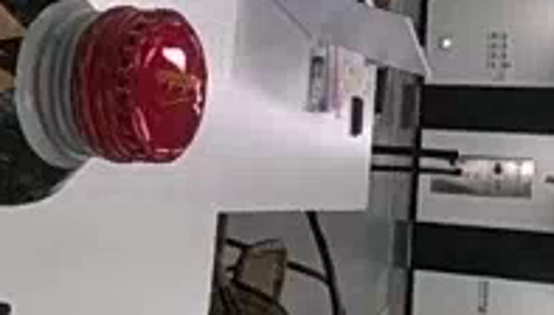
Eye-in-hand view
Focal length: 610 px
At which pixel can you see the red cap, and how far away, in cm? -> column 144, row 85, 13.6 cm
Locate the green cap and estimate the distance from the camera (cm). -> I can't find the green cap in this picture.
